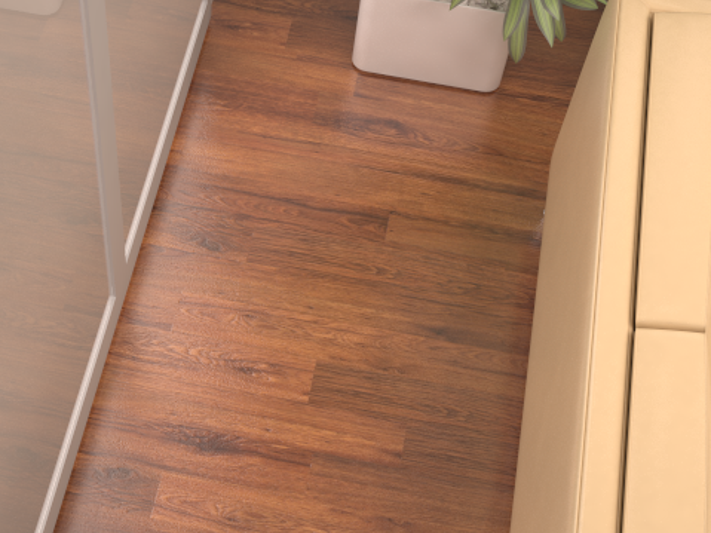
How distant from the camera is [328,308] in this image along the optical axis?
3.32m

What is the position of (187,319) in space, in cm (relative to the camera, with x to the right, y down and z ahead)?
(-42, 13, 325)

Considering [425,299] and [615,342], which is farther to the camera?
[425,299]

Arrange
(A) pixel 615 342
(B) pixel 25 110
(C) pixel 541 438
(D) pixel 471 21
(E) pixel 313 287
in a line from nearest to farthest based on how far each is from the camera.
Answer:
(B) pixel 25 110 < (A) pixel 615 342 < (C) pixel 541 438 < (E) pixel 313 287 < (D) pixel 471 21

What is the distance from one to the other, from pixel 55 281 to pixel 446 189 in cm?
137

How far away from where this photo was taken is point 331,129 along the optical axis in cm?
366

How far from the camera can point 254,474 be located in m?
3.03

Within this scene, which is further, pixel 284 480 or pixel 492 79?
pixel 492 79

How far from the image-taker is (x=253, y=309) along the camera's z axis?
3.29 m

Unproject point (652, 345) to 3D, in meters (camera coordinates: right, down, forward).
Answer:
(0.52, 0.14, 2.35)

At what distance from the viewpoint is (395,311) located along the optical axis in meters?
3.33

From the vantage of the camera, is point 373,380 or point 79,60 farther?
point 373,380

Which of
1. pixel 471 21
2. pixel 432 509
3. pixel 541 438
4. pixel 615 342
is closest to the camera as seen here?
pixel 615 342

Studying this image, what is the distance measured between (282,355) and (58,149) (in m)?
1.03

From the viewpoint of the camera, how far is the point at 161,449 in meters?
3.04

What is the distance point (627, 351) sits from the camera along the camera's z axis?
2.38 m

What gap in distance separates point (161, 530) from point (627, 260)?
1202 millimetres

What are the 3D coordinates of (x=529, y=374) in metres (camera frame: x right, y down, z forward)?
(0.39, 0.25, 3.00)

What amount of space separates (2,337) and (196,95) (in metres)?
1.62

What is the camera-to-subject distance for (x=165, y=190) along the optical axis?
348 cm

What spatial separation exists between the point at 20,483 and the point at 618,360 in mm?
1154

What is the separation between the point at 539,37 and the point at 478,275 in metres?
0.88

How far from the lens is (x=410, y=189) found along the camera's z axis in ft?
11.7
